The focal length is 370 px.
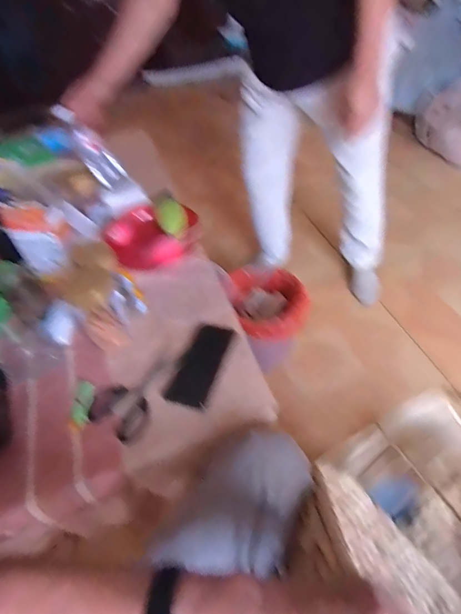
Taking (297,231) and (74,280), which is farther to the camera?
(297,231)

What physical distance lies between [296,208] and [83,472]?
1153mm

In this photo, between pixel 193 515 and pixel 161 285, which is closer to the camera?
pixel 193 515

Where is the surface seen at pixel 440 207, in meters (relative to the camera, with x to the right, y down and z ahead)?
(0.787, -0.371, 1.388)

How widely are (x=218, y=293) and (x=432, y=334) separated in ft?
2.624

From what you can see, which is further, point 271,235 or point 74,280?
point 271,235

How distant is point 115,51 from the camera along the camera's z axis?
0.908 metres

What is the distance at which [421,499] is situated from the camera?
741 mm

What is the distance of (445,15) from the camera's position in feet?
5.432

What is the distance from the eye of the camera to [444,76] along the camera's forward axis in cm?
169.6

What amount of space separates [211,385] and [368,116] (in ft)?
2.076

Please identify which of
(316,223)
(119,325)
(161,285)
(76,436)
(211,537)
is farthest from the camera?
(316,223)

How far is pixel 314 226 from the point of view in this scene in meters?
1.396

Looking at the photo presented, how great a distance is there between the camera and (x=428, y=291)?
4.080 feet

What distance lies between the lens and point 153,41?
0.921 metres

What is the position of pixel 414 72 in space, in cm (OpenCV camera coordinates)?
(87.6, -112.0, 176.9)

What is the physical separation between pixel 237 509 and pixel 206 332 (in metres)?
0.293

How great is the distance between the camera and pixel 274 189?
3.982 feet

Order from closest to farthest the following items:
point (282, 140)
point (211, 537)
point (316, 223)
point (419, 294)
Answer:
point (211, 537) < point (282, 140) < point (419, 294) < point (316, 223)

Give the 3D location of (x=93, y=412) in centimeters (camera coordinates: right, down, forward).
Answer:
(-22.1, 16.9, 59.7)

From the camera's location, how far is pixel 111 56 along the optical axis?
91.1 centimetres

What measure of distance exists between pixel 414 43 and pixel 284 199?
48.43 inches

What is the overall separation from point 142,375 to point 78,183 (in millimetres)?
503
